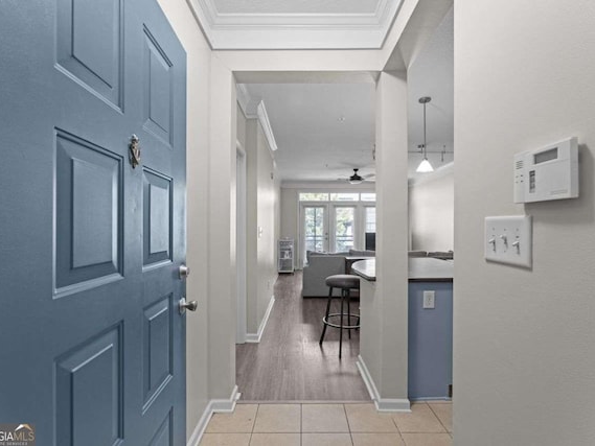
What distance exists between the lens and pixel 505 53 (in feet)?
2.72

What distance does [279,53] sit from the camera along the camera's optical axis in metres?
2.17

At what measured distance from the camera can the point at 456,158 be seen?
3.68ft

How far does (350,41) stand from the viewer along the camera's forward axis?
2150mm

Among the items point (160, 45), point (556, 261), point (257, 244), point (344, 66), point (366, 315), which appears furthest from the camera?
point (257, 244)

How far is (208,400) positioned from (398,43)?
2.48 m

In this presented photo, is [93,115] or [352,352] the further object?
[352,352]

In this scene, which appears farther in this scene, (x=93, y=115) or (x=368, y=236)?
(x=368, y=236)

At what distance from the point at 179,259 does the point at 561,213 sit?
118 cm

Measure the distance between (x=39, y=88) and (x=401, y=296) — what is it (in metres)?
2.07

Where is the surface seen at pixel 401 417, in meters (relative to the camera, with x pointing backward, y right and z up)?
(-2.08, 0.67, -1.25)

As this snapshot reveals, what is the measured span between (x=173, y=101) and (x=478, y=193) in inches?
42.9

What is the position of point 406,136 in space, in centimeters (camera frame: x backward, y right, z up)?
(-218, 74, 59)

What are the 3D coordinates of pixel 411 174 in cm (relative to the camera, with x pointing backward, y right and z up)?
(-872, 309, 130)

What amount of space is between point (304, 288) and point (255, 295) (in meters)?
2.41

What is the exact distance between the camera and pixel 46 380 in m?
0.60

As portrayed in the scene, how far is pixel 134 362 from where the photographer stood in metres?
0.91

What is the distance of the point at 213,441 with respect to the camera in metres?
1.86

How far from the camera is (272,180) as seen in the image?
219 inches

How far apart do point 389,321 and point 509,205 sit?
4.90ft

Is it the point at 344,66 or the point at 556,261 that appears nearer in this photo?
the point at 556,261

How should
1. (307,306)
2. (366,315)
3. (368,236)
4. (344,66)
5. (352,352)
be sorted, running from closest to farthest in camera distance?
1. (344,66)
2. (366,315)
3. (352,352)
4. (307,306)
5. (368,236)

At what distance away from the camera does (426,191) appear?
8.55 metres
